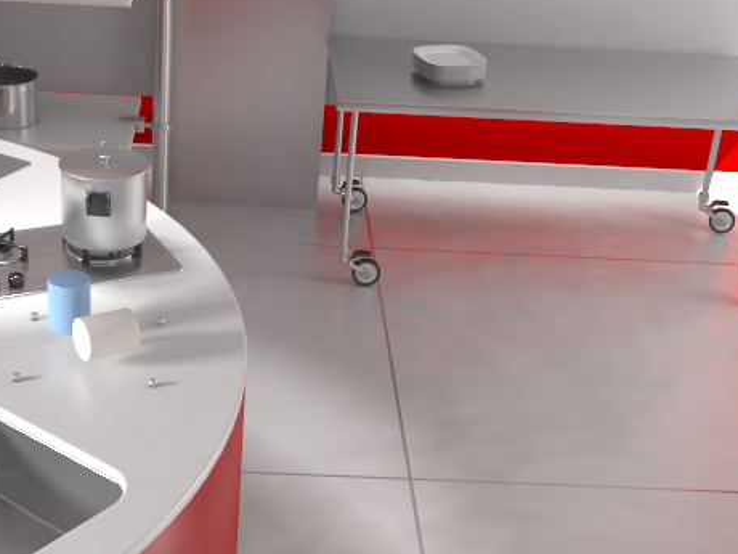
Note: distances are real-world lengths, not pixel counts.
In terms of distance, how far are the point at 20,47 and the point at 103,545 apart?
11.5 ft

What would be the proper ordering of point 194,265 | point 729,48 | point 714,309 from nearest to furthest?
point 194,265
point 714,309
point 729,48

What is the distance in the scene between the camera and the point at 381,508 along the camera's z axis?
379cm

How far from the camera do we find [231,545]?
2665 millimetres

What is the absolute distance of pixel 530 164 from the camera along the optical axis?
5.91m

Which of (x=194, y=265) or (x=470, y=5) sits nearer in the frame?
(x=194, y=265)

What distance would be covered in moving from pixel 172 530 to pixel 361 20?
11.0 ft

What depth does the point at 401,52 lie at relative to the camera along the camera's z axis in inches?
203

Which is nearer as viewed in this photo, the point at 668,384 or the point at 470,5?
the point at 668,384

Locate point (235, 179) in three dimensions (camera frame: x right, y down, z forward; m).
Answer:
(-0.52, -0.37, 5.47)

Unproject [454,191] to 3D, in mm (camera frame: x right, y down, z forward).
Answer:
(343, -341, 5816)

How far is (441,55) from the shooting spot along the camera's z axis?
496 centimetres

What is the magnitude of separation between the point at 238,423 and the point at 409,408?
1.76 metres

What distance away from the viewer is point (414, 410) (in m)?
4.26

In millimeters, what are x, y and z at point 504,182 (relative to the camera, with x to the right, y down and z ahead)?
(554, -387, 5939)

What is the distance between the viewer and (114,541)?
2.13m

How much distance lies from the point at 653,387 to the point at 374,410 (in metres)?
0.92

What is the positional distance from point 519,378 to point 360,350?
51 cm

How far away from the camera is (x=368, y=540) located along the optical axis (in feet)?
12.0

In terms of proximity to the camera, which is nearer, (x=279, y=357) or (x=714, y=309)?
(x=279, y=357)

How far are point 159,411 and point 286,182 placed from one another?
3075 mm

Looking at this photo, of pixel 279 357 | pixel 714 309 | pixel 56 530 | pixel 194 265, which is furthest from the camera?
pixel 714 309

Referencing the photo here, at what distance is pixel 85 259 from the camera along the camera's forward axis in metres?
2.95
